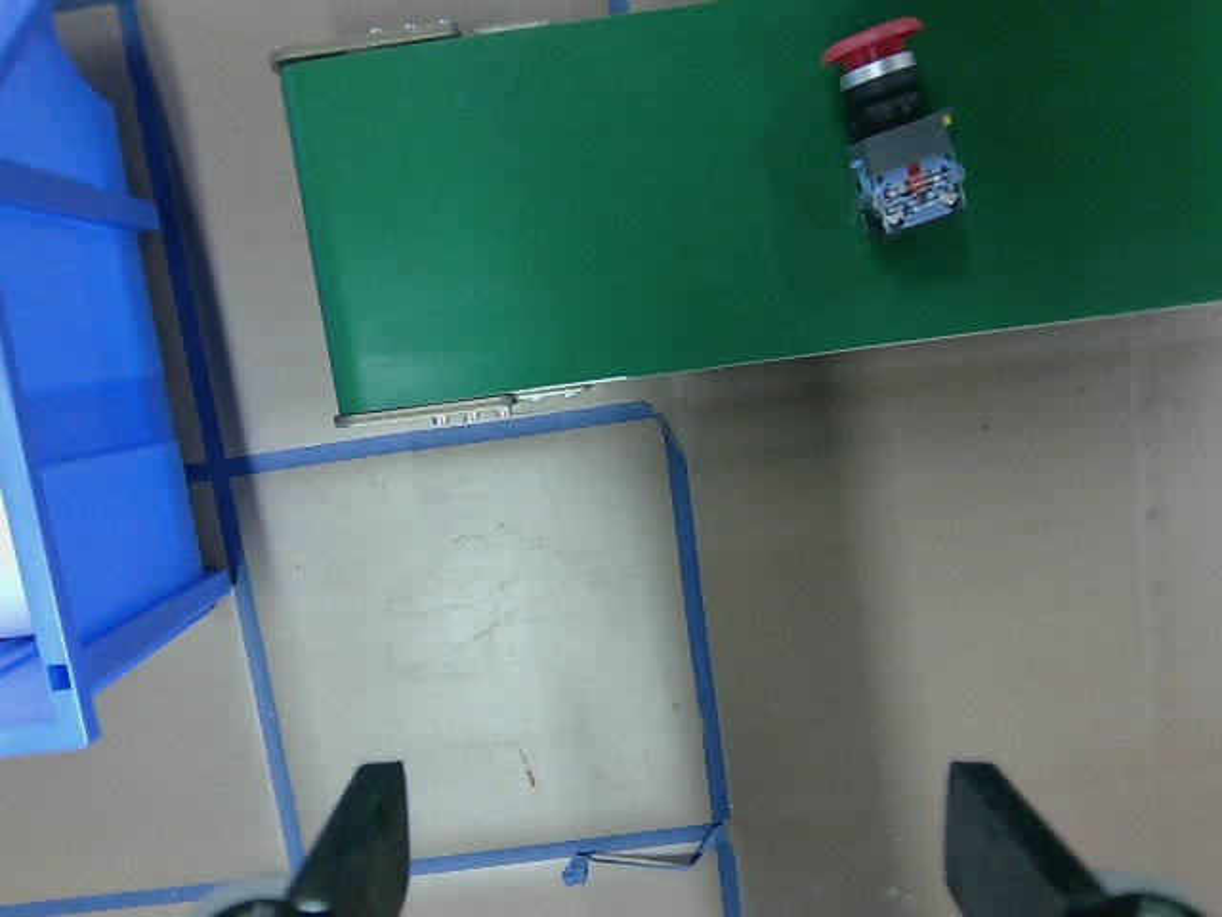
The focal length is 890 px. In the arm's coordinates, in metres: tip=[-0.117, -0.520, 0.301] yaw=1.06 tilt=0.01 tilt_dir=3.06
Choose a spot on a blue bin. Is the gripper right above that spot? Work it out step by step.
Blue bin: at (104, 574)
Spot straight below the gripper: (647, 512)
Offset right in the image: about -0.236 m
Offset up in the image: about -0.007 m
Image right, in the arm's axes = (cos(yaw), sin(yaw)) = (cos(1.06), sin(1.06)) = (0.489, 0.872)
Image up, in the arm's axes = (-sin(yaw), cos(yaw)) = (-0.872, 0.489)
Move = offset right * image right + offset up * image up = -0.236 * (0.489, 0.872) + (-0.007) * (-0.872, 0.489) = (-0.109, -0.209) m
New position = tip + move = (-0.117, -0.520) + (-0.109, -0.209) = (-0.226, -0.729) m
Length of the move = sqrt((-0.109)^2 + (-0.209)^2) = 0.236 m
Lined up (within 0.02 m)? 0.236 >= 0.02, so no
